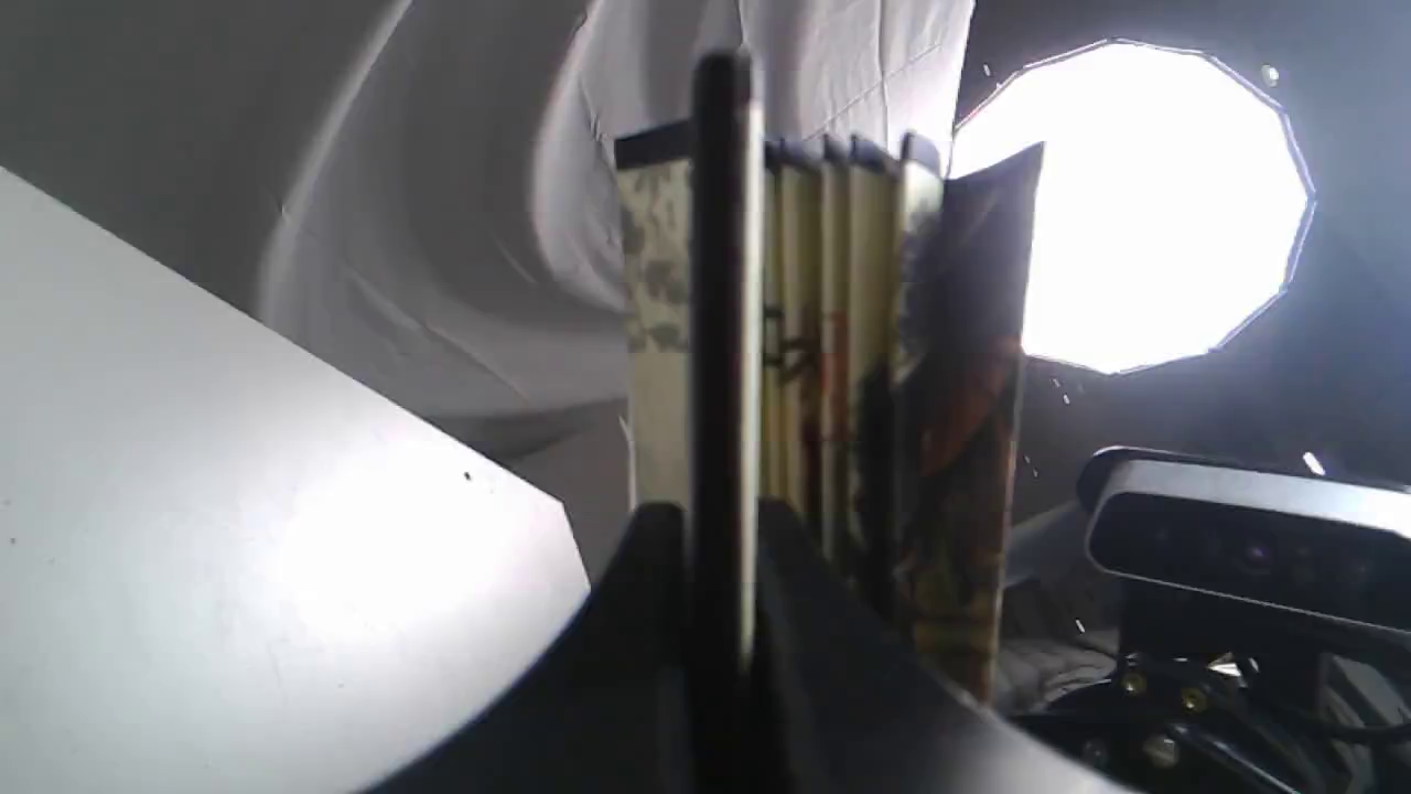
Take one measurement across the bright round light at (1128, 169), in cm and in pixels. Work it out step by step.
Real size ≈ 78.6 cm
Endpoints: (1077, 50), (1206, 352)
Size in the image = sqrt((1206 - 1077)^2 + (352 - 50)^2) = 328 px
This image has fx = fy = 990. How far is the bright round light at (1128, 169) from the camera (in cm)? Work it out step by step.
Depth = focal length * real size / size in the image = 990 * 78.6 / 328 = 237.2 cm
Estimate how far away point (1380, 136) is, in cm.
292.8
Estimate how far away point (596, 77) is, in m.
1.473
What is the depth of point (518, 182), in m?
1.562
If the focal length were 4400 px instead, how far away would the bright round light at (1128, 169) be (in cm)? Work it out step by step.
Depth = focal length * real size / size in the image = 4400 * 78.6 / 328 = 1054.4 cm
